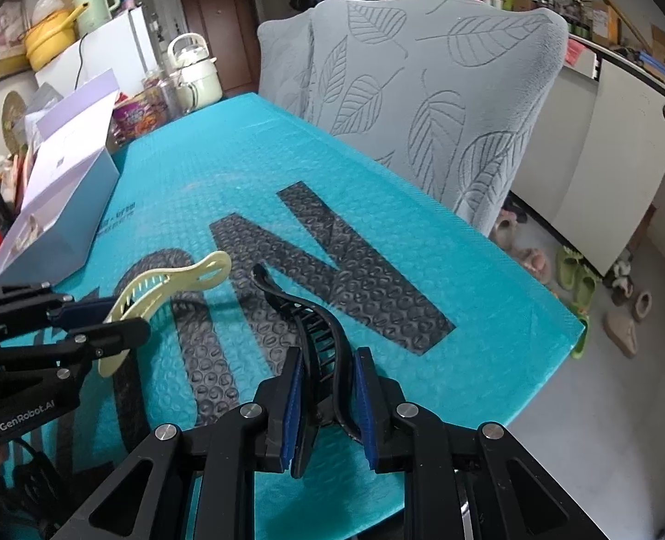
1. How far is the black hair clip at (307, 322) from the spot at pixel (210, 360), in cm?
5.7
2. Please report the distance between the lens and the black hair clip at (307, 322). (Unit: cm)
13.6
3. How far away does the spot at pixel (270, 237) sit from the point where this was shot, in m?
0.191
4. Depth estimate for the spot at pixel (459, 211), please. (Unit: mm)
297
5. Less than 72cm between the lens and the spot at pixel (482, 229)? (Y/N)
Y
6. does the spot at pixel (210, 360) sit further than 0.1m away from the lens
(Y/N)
Y
